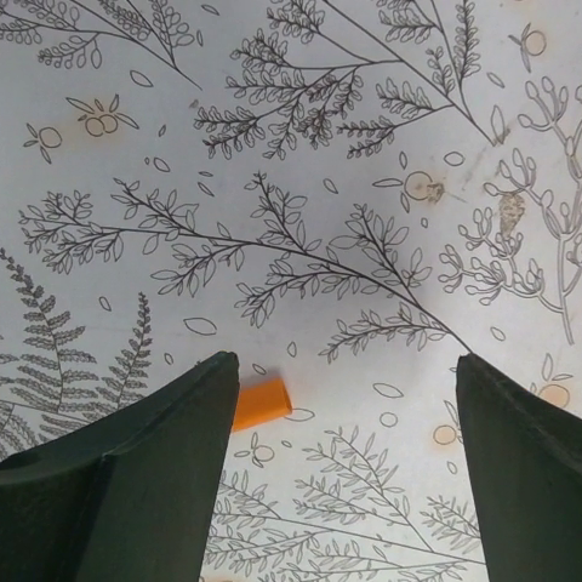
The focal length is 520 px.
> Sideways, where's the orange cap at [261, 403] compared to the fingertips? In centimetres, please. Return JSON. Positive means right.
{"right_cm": -2.9}
